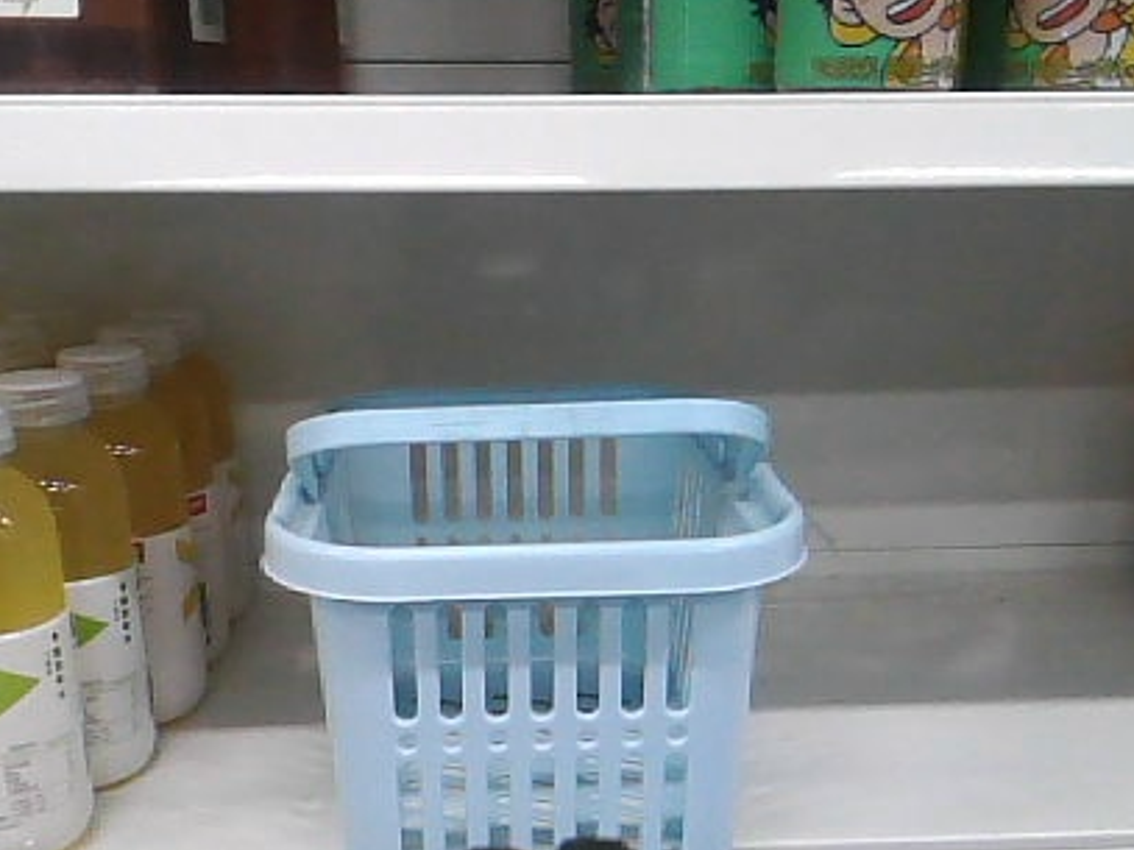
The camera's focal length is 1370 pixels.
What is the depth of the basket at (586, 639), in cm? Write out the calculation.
Actual size ≈ 15.9 cm
Edge pixels: (318, 654), (757, 631)
Apparent size = sqrt((757 - 318)^2 + (654 - 631)^2) = 440 px
Depth = focal length * actual size / apparent size = 1370 * 15.9 / 440 = 49.5 cm
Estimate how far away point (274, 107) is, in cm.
45.5
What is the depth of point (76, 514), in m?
0.579
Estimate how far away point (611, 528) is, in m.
0.716
